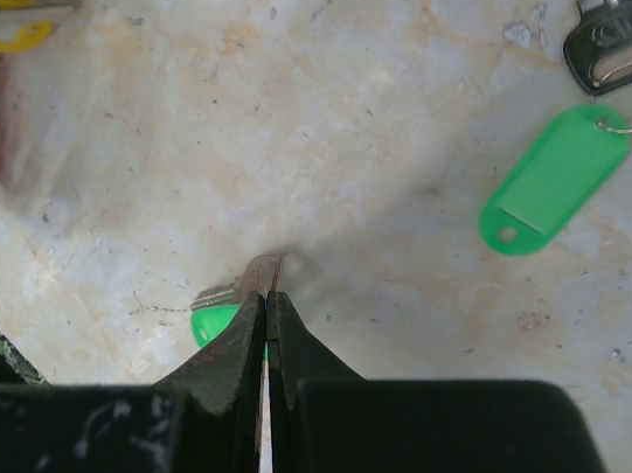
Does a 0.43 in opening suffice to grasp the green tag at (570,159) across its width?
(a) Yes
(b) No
(b) No
